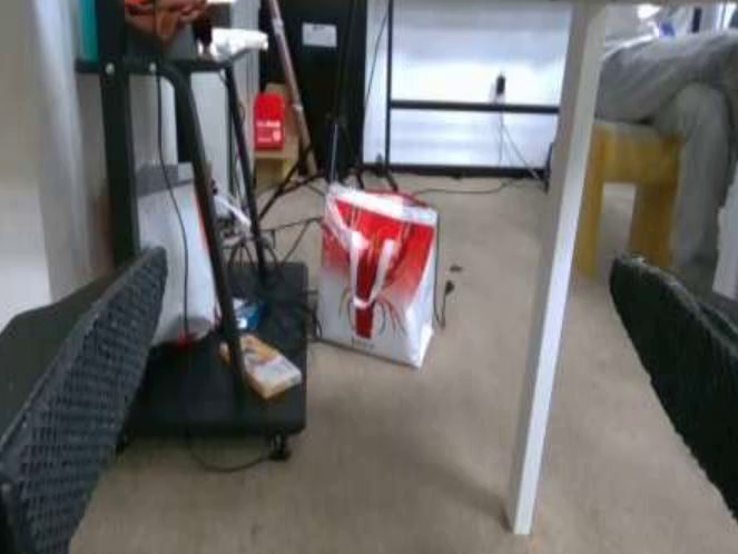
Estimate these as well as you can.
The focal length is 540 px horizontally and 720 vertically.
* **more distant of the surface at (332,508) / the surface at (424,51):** surface at (424,51)
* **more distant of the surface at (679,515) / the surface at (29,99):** surface at (679,515)
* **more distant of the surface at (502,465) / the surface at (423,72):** surface at (423,72)
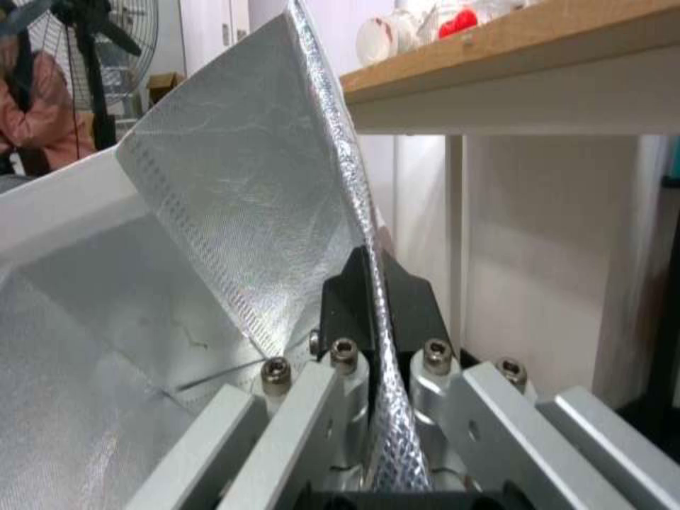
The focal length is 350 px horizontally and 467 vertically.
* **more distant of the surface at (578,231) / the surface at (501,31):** surface at (578,231)
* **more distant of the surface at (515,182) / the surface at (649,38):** surface at (515,182)
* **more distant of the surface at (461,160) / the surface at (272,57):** surface at (461,160)
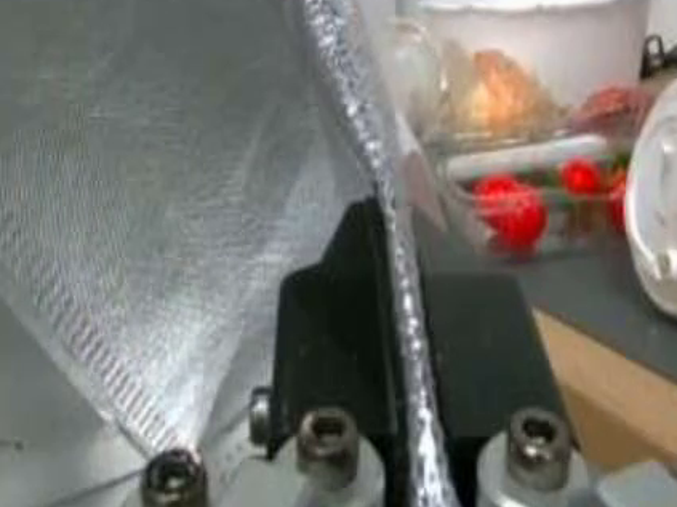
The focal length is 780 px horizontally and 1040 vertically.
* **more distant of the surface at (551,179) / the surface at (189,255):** surface at (551,179)
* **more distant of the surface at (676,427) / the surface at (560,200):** surface at (560,200)
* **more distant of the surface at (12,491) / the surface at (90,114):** surface at (12,491)
